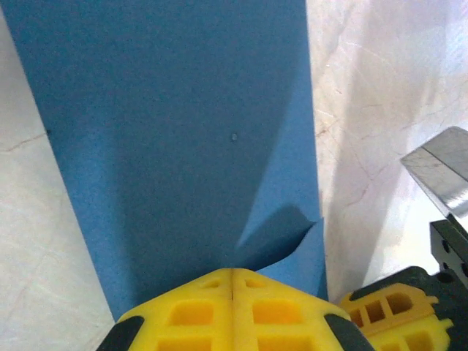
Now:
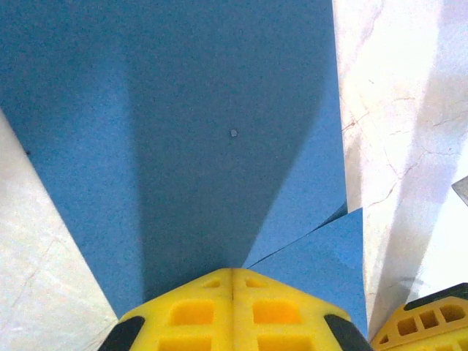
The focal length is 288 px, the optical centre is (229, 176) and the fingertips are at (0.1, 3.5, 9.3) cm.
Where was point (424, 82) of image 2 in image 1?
[389, 89]
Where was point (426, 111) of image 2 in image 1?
[393, 116]
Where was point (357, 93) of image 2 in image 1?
[327, 102]
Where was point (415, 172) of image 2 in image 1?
[387, 172]
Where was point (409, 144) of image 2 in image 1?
[378, 147]
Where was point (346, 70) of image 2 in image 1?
[316, 82]
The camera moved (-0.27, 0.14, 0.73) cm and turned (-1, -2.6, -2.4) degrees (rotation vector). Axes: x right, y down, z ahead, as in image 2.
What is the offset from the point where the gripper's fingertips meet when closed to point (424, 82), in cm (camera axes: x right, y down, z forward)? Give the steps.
Same point in image 1: (389, 89)
Lens distortion: small
With the camera's turn undone = (389, 89) rotated by (1, 2.6, 2.4) degrees = (411, 88)
Parallax in x = 411 - 424 = -13 px
Pixels from centre = 411 - 229 = 182 px
Depth = (focal length * move right - pixels from centre * move ahead) / parallax = (288 * (-0.27) - 182 * 0.73) / (-13) = (-77.76 - 132.86) / (-13) = -210.62 / (-13) = 16.2 cm
Right of the camera = (x - centre x) * depth / focal length = (424 - 229) * 16.2 / 288 = 11.0 cm
Down from the camera = (y - centre y) * depth / focal length = (82 - 176) * 16.2 / 288 = -5.3 cm
From the fingertips = (right, down, depth) - fingertips = (11.0, -5.3, 16.2) - (0.1, 3.5, 9.3) = (10.9, -8.8, 6.9) cm
Between the fingers? no
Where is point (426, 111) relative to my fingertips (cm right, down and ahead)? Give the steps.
Same point in image 1: (393, 116)
Lens distortion: small
With the camera's turn undone = (393, 116) rotated by (1, 2.6, 2.4) degrees = (414, 116)
Parallax in x = 414 - 426 = -12 px
Pixels from centre = 414 - 229 = 185 px
Depth = (focal length * move right - pixels from centre * move ahead) / parallax = (288 * (-0.27) - 185 * 0.73) / (-12) = (-77.76 - 135.05) / (-12) = -212.81 / (-12) = 17.7 cm
Right of the camera = (x - centre x) * depth / focal length = (426 - 229) * 17.7 / 288 = 12.1 cm
Down from the camera = (y - centre y) * depth / focal length = (111 - 176) * 17.7 / 288 = -4.0 cm
From the fingertips = (right, down, depth) - fingertips = (12.1, -4.0, 17.7) - (0.1, 3.5, 9.3) = (12.0, -7.5, 8.4) cm
Between the fingers? no
